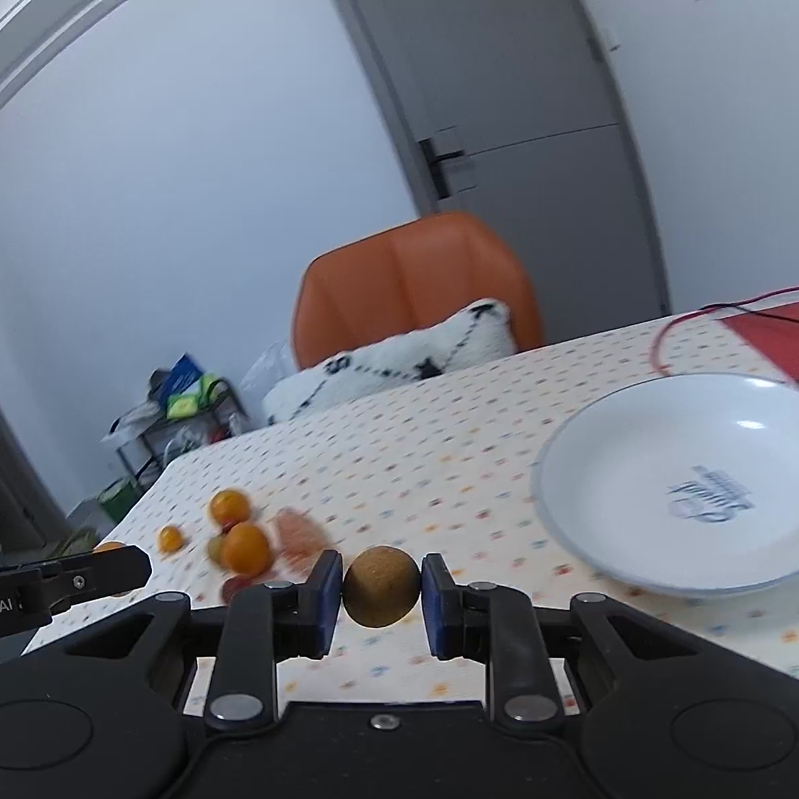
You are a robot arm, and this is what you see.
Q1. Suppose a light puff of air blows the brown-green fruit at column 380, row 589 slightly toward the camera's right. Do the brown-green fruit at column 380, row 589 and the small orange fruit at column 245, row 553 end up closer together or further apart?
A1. further apart

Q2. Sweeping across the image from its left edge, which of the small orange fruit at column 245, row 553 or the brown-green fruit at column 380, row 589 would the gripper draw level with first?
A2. the small orange fruit

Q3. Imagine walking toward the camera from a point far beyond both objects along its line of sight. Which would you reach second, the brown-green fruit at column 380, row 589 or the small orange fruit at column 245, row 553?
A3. the brown-green fruit

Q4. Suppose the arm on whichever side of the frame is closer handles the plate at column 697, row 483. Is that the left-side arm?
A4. no

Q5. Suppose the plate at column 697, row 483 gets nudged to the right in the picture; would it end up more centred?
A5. no

